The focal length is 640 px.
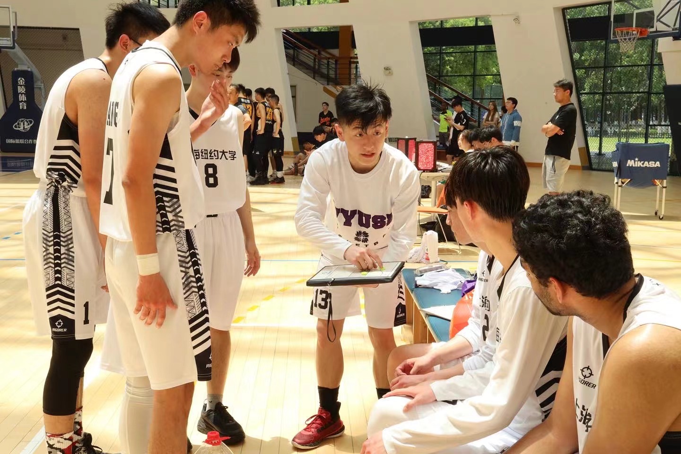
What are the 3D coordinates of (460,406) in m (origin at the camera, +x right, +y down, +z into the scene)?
(0.32, 0.48, 1.69)

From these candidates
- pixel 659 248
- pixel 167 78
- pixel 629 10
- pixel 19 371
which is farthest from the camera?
pixel 629 10

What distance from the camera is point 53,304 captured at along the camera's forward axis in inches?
86.9

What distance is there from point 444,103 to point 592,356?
1639 cm

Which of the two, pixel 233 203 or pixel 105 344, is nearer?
pixel 105 344

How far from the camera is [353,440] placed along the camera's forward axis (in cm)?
286

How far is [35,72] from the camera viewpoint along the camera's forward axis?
17.4 m

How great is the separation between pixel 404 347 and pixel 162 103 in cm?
135

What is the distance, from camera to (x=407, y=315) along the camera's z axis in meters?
4.45

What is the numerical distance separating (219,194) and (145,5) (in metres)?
0.82

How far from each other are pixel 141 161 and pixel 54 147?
26.1 inches

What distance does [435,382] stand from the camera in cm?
194

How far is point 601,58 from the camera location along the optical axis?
1661cm

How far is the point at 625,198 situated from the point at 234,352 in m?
9.66

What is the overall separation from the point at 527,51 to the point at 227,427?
14366 mm

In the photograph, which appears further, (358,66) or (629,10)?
(358,66)

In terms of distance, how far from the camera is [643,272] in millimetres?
6055

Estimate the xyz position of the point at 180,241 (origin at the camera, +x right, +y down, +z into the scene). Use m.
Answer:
(-0.46, 0.04, 1.81)

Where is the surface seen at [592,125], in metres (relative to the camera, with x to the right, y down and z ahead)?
(6.68, -2.69, 16.86)

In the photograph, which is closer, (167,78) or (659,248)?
(167,78)

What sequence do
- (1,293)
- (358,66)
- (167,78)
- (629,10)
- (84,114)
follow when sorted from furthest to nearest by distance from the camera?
(358,66) > (629,10) > (1,293) > (84,114) > (167,78)

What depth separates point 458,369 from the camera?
2152 mm

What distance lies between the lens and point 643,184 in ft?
29.4
